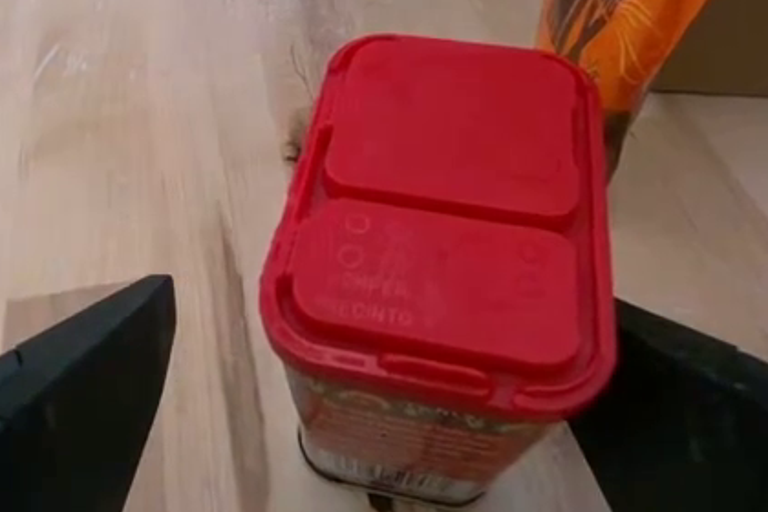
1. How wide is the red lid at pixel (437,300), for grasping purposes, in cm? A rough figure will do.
Approx. 5 centimeters.
